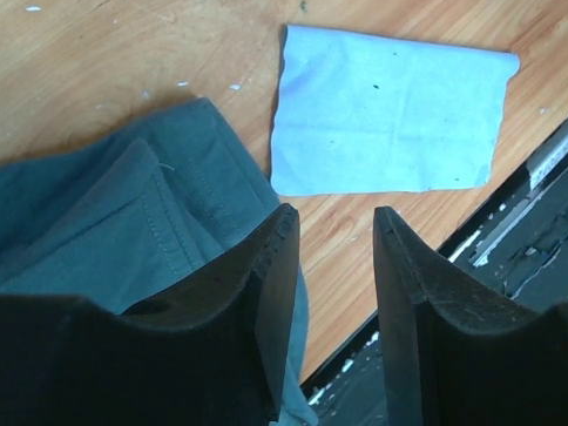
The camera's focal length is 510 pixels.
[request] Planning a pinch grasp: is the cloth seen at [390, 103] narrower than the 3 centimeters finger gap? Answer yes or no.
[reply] no
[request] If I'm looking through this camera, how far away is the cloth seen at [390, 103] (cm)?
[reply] 24.3
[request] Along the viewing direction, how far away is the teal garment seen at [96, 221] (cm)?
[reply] 15.4
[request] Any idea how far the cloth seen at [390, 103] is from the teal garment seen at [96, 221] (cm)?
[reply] 14.0
